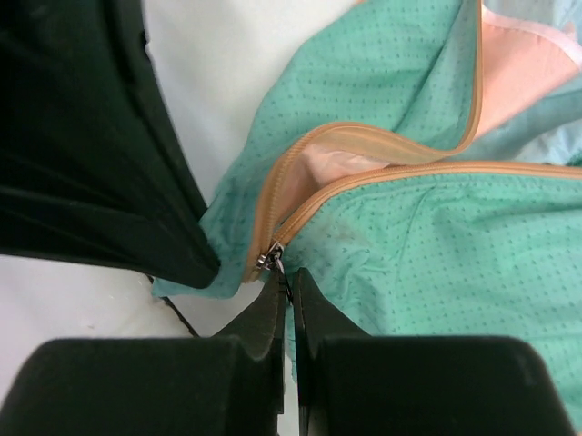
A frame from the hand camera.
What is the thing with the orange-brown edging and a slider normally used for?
Opening and closing fabric items
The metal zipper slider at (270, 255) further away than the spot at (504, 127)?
No.
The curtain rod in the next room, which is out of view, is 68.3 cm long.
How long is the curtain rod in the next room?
The curtain rod is 68.3 cm long.
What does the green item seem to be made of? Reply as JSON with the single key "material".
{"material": "fabric"}
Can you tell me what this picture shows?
A black gripper is holding the pull of a partly open zipper on a green fabric item that lies on a pale surface.
